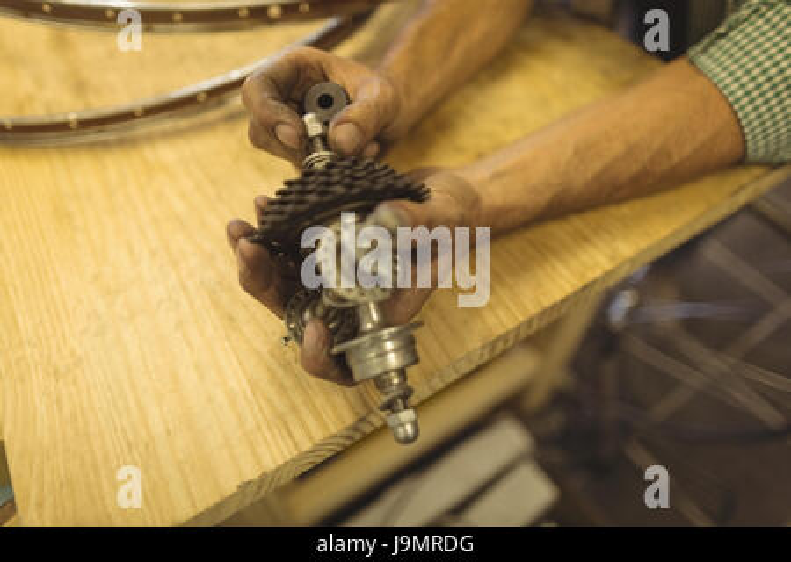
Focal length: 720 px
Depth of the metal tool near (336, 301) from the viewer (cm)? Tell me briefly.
32.9 cm, roughly.

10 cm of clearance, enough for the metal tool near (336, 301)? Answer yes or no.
Yes

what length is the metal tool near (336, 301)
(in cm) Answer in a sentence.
I'd say 16.5 cm.

